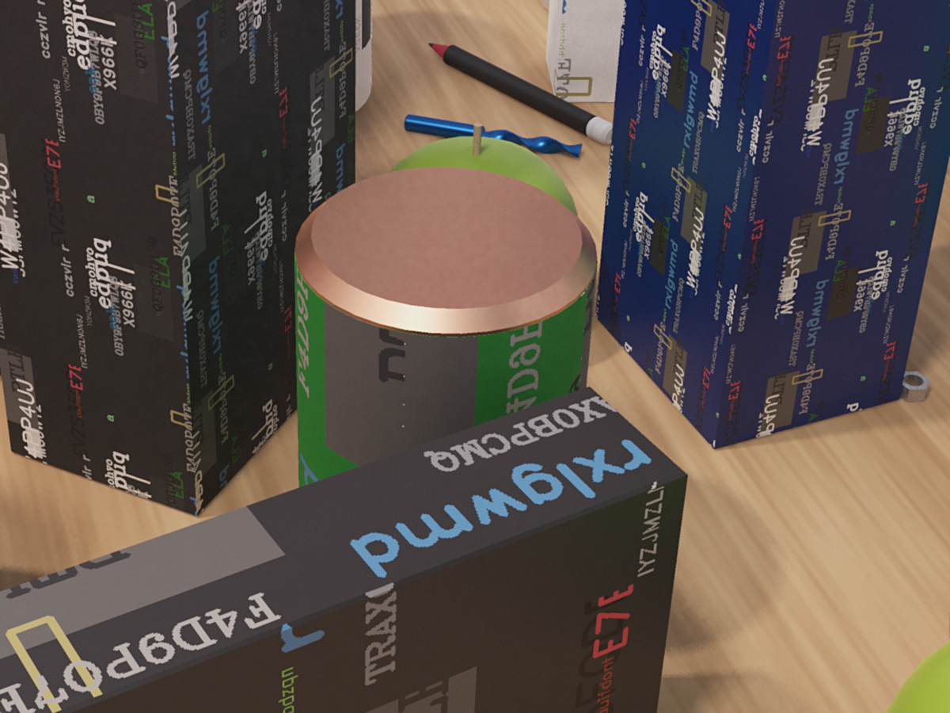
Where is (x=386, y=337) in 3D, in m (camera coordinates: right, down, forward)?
(-0.020, -0.004, 0.438)

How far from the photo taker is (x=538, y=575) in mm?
403

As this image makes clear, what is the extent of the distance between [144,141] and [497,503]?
5.62 inches

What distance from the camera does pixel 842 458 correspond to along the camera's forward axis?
57.6 centimetres

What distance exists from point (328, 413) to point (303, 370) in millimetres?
14

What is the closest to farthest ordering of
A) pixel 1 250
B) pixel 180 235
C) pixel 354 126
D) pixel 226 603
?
pixel 226 603, pixel 180 235, pixel 1 250, pixel 354 126

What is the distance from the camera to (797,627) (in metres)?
0.514

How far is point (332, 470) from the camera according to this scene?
0.472 meters

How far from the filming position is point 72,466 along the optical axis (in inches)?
21.76

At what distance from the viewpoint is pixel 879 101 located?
526 millimetres

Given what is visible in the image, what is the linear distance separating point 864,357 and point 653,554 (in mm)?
185

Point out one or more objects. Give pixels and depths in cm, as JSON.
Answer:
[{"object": "pen", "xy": [526, 93], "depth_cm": 75.0}]

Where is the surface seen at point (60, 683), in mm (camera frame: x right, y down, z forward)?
(-77, 61, 353)

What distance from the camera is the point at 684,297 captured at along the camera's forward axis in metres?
0.572

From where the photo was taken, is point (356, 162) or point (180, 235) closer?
point (180, 235)

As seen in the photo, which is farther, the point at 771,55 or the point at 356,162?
the point at 356,162

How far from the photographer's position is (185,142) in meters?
0.476

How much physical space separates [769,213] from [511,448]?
149 millimetres
